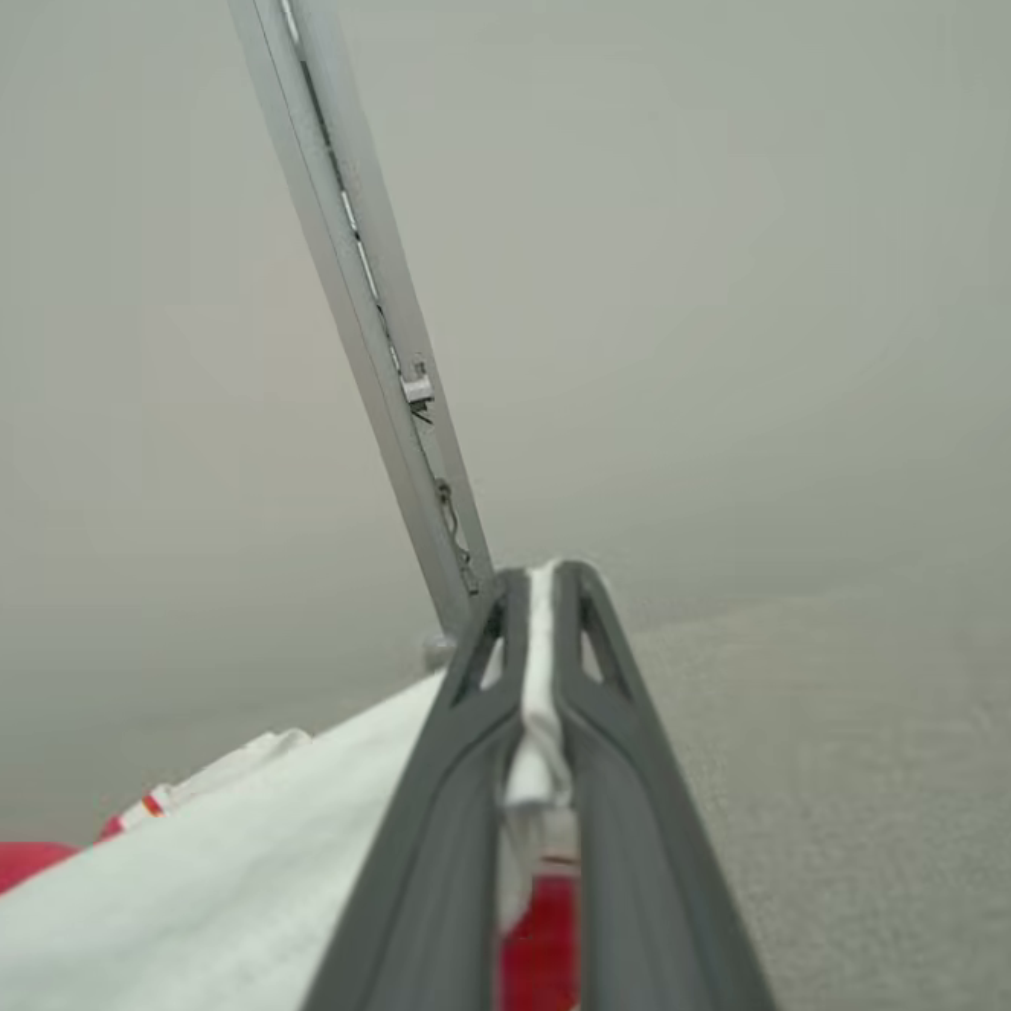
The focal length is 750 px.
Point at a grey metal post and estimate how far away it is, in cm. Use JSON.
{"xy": [284, 23], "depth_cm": 56.4}
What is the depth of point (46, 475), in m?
0.67
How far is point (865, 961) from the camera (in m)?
0.21
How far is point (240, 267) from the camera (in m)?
0.62
